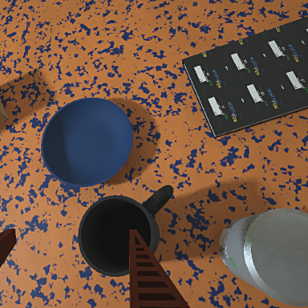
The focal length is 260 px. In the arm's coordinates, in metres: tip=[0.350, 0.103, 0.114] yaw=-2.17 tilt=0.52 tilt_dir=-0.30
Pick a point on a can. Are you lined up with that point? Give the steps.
Can: pixel (282, 255)
Spot straight below the gripper: (123, 236)
Offset right in the picture ≈ 0.135 m
Offset up in the picture ≈ -0.012 m
Picture right, in the arm's axes = (cos(yaw), sin(yaw)) = (cos(-2.17), sin(-2.17)) = (-0.564, -0.826)
Picture up, in the arm's axes = (-sin(yaw), cos(yaw)) = (0.826, -0.564)
Move = offset right · picture right + offset up · picture up = 0.135 · (-0.564, -0.826) + (-0.012) · (0.826, -0.564) = (-0.086, -0.105) m
Goal = tip + move = (0.350, 0.103) + (-0.086, -0.105) = (0.264, -0.002) m
Distance to move = √((-0.086)² + (-0.105)²) = 0.136 m
Lined up (within 0.02 m)? 0.136 ≥ 0.02, so no
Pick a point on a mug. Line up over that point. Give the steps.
Mug: pixel (114, 227)
Spot straight below the gripper: (123, 236)
Offset right in the picture ≈ -0.012 m
Offset up in the picture ≈ 0.011 m
Picture right, in the arm's axes = (cos(yaw), sin(yaw)) = (cos(-2.17), sin(-2.17)) = (-0.564, -0.826)
Picture up, in the arm's axes = (-sin(yaw), cos(yaw)) = (0.826, -0.564)
Move = offset right · picture right + offset up · picture up = -0.012 · (-0.564, -0.826) + 0.011 · (0.826, -0.564) = (0.016, 0.004) m
Goal = tip + move = (0.350, 0.103) + (0.016, 0.004) = (0.366, 0.107) m
Distance to move = √(0.016² + 0.004²) = 0.016 m
Lined up already (within 0.02 m)? 0.016 < 0.02, so yes
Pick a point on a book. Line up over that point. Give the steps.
Book: pixel (262, 77)
Spot straight below the gripper: (123, 236)
Offset right in the picture ≈ 0.184 m
Offset up in the picture ≈ 0.201 m
Picture right, in the arm's axes = (cos(yaw), sin(yaw)) = (cos(-2.17), sin(-2.17)) = (-0.564, -0.826)
Picture up, in the arm's axes = (-sin(yaw), cos(yaw)) = (0.826, -0.564)
Move = offset right · picture right + offset up · picture up = 0.184 · (-0.564, -0.826) + 0.201 · (0.826, -0.564) = (0.062, -0.265) m
Goal = tip + move = (0.350, 0.103) + (0.062, -0.265) = (0.412, -0.162) m
Distance to move = √(0.062² + (-0.265)²) = 0.272 m
Lined up already (within 0.02 m)? 0.272 ≥ 0.02, so no
